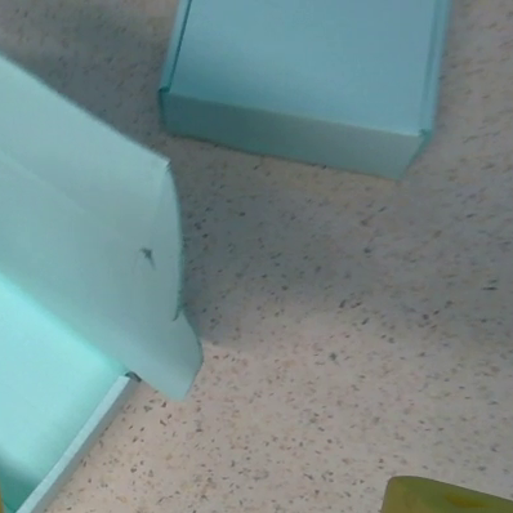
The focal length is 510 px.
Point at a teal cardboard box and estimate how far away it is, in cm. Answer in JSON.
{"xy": [326, 83], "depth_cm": 27.9}
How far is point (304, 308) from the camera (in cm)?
29.7
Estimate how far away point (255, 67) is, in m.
0.283
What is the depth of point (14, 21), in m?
0.348
